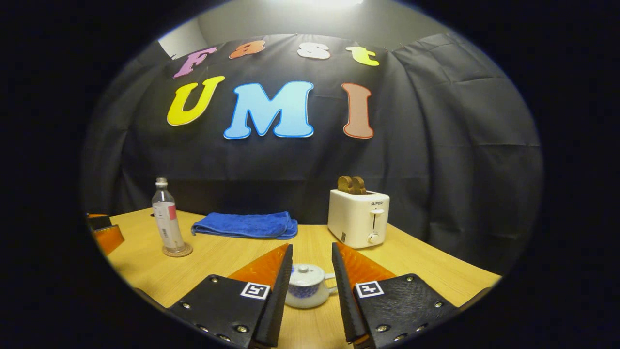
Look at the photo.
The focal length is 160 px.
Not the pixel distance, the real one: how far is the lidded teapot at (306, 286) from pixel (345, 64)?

They're about 0.986 m apart.

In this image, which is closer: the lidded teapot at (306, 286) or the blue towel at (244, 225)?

Closer: the lidded teapot

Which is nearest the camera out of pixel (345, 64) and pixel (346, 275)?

The nearer one is pixel (346, 275).

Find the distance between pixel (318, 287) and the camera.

Maybe 0.158 m.

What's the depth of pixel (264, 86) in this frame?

That's 0.549 m.

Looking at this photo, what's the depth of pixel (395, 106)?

The camera is 0.625 m from pixel (395, 106).

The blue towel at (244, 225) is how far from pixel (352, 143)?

Looks like 0.537 m.

